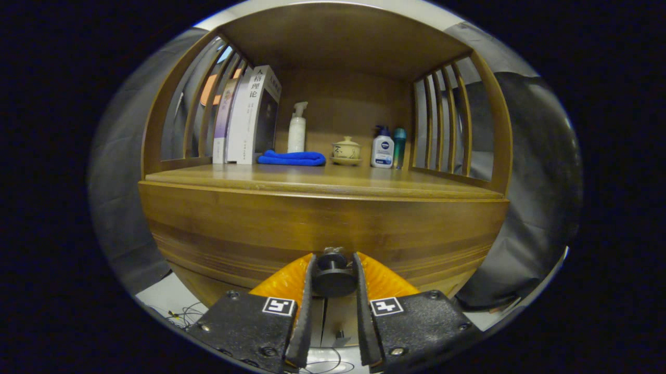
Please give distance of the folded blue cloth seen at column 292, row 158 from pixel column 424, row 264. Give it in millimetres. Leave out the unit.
311
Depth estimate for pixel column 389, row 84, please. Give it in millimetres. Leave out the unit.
430
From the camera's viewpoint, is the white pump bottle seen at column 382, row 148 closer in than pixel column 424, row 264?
no
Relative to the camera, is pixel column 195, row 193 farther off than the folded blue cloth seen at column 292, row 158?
no
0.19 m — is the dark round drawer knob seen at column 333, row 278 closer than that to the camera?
yes
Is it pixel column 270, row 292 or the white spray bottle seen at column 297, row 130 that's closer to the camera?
pixel column 270, row 292
